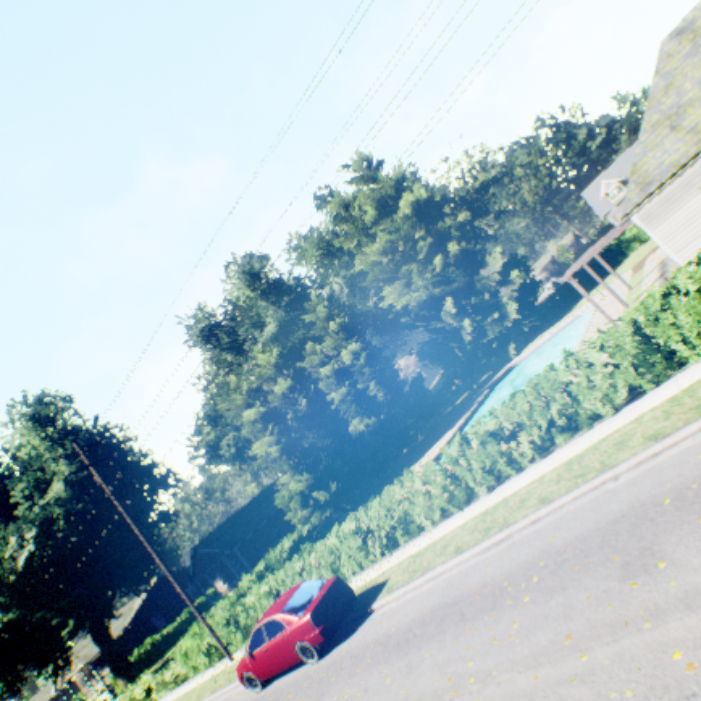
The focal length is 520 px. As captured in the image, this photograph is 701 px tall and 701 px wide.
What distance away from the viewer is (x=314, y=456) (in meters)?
34.3

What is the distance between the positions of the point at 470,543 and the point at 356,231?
41.4m

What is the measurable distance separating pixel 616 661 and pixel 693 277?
340 inches

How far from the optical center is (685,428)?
9.26 meters

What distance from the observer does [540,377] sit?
14.3m

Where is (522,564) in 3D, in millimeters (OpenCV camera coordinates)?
(3181, 3953, 9758)

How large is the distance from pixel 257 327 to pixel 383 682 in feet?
153

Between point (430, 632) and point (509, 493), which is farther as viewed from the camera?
point (509, 493)

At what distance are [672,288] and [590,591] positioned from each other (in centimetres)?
779

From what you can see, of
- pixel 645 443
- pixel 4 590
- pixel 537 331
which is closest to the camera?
pixel 645 443

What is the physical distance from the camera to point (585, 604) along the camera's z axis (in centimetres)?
724

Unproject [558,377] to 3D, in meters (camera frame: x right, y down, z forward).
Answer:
(5.28, 0.66, 13.30)

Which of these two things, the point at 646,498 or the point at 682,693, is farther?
the point at 646,498

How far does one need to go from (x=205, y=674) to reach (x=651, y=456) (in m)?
23.2

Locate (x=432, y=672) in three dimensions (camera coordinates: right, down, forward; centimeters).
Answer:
(135, 536, 879)

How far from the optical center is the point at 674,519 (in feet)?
24.3

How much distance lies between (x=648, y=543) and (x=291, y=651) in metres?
10.5

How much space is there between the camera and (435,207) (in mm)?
47452

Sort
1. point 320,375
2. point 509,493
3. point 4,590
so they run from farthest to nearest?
point 320,375 → point 4,590 → point 509,493

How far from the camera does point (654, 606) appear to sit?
620 cm

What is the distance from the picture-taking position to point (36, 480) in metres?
37.5

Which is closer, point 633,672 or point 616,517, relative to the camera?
point 633,672

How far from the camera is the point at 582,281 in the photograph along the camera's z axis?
51.0 meters
